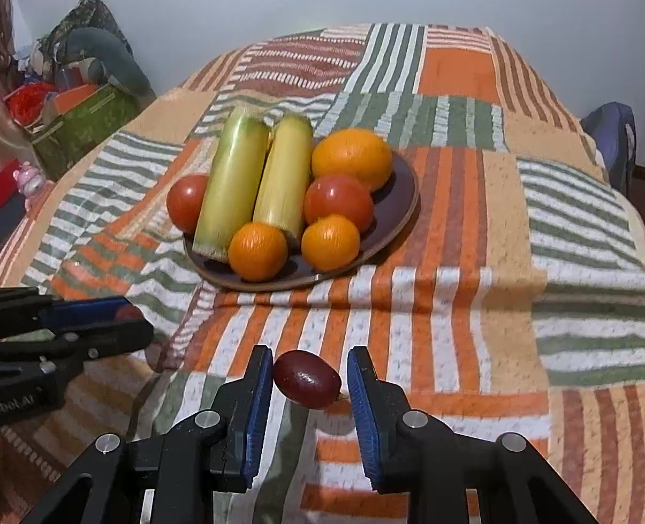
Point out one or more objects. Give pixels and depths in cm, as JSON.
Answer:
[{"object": "table", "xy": [477, 308], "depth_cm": 17.7}]

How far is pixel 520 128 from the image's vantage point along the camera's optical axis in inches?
13.15

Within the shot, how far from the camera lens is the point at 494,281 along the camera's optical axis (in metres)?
0.16

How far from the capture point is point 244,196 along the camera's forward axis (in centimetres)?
22.1

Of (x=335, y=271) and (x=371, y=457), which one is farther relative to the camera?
(x=335, y=271)

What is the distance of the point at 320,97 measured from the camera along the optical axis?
0.42m

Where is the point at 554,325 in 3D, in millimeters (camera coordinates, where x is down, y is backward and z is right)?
(37, -162, 142)

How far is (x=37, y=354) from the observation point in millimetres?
90

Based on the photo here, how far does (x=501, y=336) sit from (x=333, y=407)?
10.4 centimetres

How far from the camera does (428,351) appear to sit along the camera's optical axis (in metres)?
0.17

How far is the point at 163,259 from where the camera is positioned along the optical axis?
0.813 ft

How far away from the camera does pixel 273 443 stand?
0.14m

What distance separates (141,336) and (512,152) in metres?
0.37

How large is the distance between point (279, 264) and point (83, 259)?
0.756 feet

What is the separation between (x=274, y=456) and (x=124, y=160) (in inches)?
17.03

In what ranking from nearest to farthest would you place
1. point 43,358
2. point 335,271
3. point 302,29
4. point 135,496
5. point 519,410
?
point 135,496 < point 43,358 < point 519,410 < point 335,271 < point 302,29

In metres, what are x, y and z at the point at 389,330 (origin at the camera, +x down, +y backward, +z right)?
(0.038, -0.178, 0.038)

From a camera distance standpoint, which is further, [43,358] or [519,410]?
[519,410]
